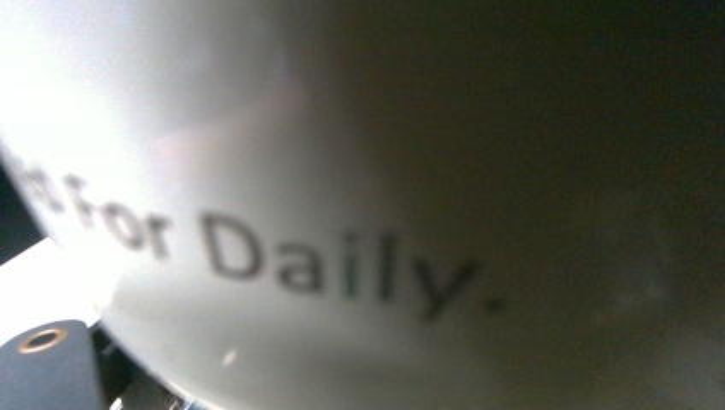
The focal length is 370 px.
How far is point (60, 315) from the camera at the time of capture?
0.310 metres

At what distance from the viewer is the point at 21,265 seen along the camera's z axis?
0.366 metres

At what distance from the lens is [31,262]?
370 mm
